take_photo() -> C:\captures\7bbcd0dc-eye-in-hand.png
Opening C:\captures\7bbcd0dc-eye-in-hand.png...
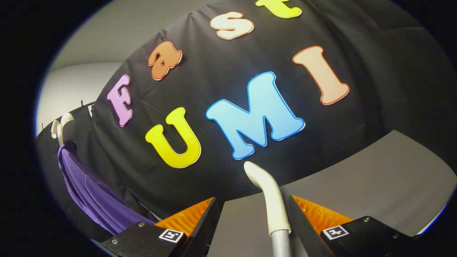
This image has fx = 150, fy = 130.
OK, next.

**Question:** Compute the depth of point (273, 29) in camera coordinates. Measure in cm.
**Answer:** 50.0 centimetres

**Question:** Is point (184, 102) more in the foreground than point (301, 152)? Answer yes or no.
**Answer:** No

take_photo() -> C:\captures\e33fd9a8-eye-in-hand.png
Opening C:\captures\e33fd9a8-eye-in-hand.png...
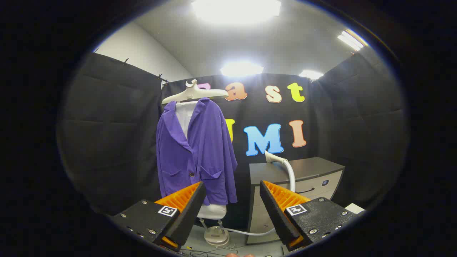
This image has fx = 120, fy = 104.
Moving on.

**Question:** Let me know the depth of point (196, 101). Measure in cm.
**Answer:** 53.4 centimetres

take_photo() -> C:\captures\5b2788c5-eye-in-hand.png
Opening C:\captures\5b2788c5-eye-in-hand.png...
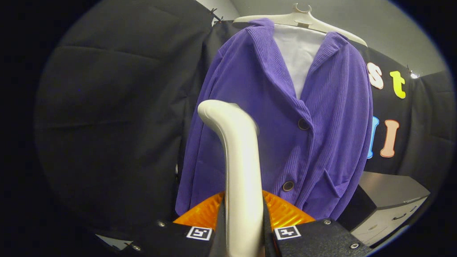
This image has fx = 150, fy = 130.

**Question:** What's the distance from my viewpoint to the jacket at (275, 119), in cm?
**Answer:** 22.8 centimetres

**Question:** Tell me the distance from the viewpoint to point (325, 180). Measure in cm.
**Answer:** 18.4 centimetres

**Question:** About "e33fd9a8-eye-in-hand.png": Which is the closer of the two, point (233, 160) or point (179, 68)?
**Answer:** Point (233, 160)

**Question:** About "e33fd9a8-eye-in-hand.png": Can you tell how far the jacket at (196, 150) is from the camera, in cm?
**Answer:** 47.9 centimetres

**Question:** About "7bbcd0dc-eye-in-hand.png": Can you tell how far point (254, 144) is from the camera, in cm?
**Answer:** 60.0 centimetres

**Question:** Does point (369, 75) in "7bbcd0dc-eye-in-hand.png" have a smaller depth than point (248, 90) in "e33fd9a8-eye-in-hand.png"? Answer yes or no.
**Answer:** Yes

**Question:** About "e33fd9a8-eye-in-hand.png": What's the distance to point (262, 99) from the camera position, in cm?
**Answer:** 106.9 centimetres

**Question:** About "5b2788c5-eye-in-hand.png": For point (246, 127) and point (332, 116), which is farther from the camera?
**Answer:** Point (332, 116)

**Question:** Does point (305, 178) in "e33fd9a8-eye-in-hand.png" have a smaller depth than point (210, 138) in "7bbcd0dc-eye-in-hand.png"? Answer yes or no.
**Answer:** Yes

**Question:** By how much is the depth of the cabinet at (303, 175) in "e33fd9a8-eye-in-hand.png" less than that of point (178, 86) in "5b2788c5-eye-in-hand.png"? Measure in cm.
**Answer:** 36.0 centimetres

